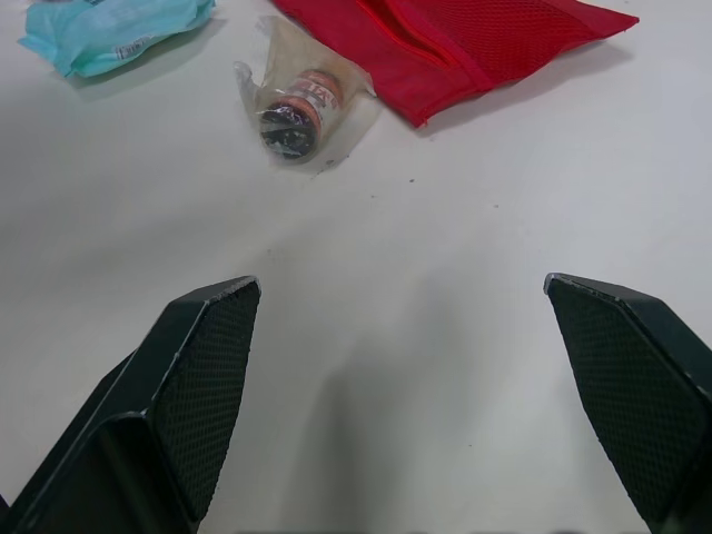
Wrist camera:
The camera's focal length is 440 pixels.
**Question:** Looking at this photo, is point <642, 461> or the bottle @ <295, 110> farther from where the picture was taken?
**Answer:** It would be the bottle @ <295, 110>.

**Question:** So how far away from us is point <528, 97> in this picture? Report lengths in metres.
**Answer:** Around 0.226 m.

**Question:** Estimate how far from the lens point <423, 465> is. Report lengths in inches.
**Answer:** I'd estimate 5.2 in.

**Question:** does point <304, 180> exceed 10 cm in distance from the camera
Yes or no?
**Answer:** Yes.

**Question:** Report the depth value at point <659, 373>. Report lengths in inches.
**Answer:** Approximately 2.5 in.

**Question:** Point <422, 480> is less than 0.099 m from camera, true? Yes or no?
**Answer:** No.

